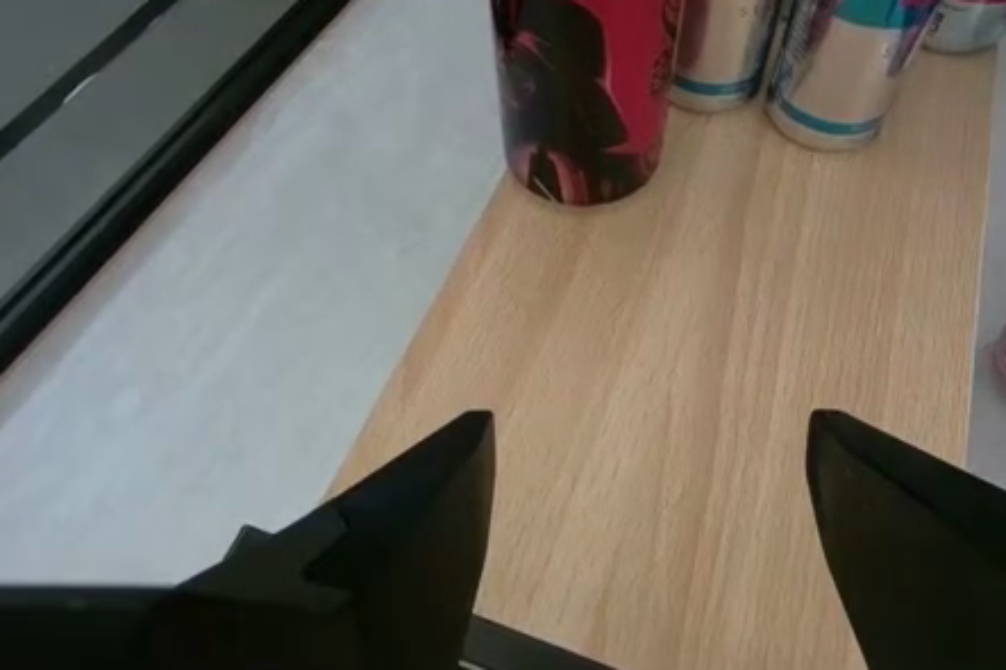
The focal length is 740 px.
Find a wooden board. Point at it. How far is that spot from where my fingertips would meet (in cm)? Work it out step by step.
Where the fingertips would meet: pixel (647, 440), depth ≈ 11.0 cm
Wooden board: pixel (655, 323), depth ≈ 26.9 cm
Ahead = object depth − fingertip depth = 26.9 − 11.0 = 15.9 cm
Right of the fingertips ≈ 1.8 cm
Down from the fingertips ≈ -1.5 cm
Straight-line distance = √(ahead² + right² + down²) = √(15.9² + 1.8² + (-1.5)²) = 16.1 cm
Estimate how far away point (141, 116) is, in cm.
169.6
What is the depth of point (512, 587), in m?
0.218
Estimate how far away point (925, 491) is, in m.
0.078
